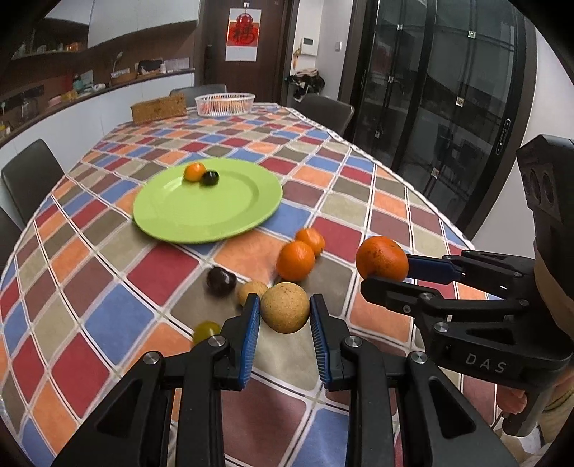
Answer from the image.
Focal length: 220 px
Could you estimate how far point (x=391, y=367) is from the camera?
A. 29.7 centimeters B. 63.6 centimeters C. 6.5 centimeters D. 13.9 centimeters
C
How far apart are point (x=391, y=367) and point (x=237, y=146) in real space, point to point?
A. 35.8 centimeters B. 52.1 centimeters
B
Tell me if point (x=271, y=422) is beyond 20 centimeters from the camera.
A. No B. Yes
A
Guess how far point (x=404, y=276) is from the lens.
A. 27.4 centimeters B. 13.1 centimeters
B
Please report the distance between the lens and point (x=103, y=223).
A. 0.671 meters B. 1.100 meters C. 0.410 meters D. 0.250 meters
D
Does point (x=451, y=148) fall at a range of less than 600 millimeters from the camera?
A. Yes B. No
B
